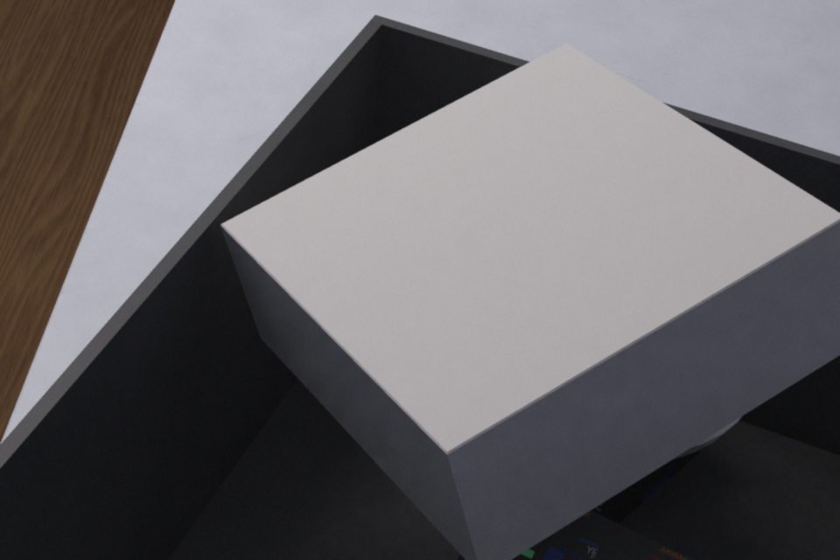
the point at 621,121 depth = 92 cm
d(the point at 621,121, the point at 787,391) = 28 cm
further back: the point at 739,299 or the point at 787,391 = the point at 787,391
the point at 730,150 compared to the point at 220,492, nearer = the point at 730,150
